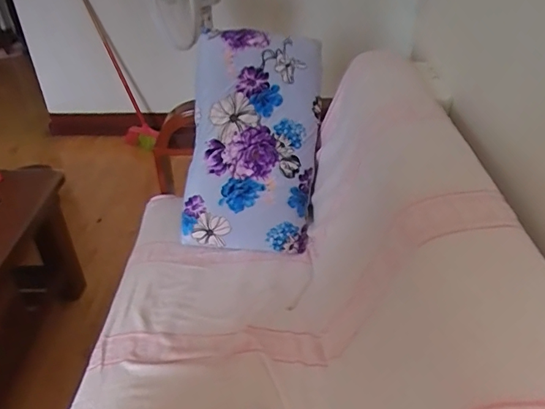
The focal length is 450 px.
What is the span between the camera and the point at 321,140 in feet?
4.279

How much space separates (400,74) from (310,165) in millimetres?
366

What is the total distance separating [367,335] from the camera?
776 mm

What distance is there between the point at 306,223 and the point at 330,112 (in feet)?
1.081

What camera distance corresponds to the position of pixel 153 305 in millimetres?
1083

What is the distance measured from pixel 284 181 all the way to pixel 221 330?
0.445 m

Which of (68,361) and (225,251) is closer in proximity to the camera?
(225,251)

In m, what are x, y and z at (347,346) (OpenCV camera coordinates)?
(0.141, 0.268, 0.843)

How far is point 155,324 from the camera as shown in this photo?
1040mm

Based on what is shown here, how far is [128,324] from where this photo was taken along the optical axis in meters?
1.042

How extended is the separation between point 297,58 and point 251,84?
0.501 feet

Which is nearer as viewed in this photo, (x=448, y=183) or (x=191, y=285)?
(x=448, y=183)

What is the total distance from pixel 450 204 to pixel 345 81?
0.689 meters

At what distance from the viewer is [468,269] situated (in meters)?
0.590

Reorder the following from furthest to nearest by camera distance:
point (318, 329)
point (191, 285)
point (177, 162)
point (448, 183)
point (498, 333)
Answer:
point (177, 162) → point (191, 285) → point (318, 329) → point (448, 183) → point (498, 333)

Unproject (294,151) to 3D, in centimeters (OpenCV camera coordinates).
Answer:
(6.3, -15.0, 126.8)

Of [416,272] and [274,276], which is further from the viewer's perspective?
[274,276]

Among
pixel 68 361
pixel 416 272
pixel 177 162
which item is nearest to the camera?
pixel 416 272

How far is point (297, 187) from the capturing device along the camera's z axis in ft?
4.137

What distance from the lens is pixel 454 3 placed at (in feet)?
4.312

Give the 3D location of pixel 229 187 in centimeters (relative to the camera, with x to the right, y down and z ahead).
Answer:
(-12.0, -4.7, 125.1)

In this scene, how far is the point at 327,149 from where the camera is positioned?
1300mm

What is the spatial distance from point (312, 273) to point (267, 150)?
36.4cm
